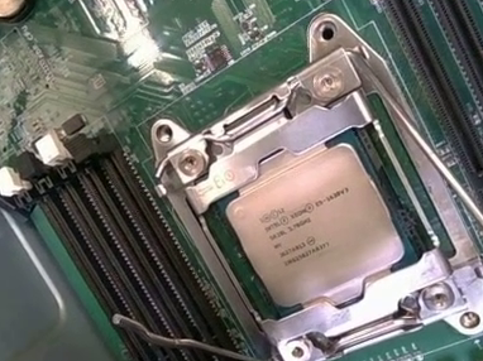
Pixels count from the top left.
the cpu est. width: 43 millimetres
